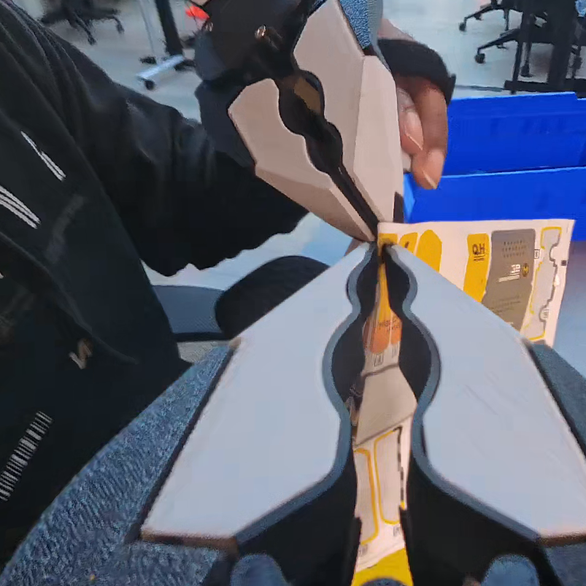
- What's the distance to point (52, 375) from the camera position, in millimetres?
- It's 315 millimetres away.
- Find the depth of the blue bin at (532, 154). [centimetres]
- The blue bin at (532, 154) sits about 65 centimetres away.
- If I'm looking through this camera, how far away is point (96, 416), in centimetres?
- Roughly 34 centimetres from the viewpoint.
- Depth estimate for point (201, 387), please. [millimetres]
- 90 millimetres from the camera.
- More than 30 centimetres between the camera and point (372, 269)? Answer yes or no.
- No.
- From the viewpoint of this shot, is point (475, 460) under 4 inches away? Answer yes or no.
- Yes.
